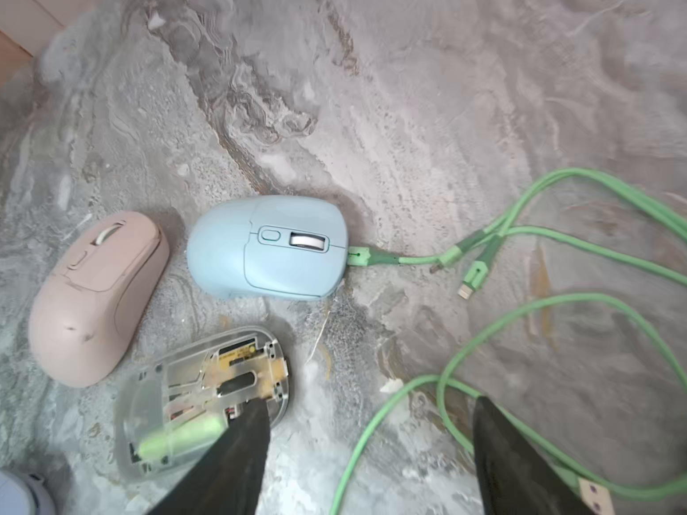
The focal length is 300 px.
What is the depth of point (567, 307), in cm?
16.0
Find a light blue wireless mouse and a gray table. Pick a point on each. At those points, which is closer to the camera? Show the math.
Light blue wireless mouse: pixel (268, 248), depth ~ 16.9 cm
Gray table: pixel (424, 98), depth ~ 21.4 cm
Depths: 16.9 < 21.4
Closer: light blue wireless mouse
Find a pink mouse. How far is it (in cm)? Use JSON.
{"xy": [97, 300], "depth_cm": 17.7}
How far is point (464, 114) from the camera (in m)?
0.204
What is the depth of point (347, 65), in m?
0.234
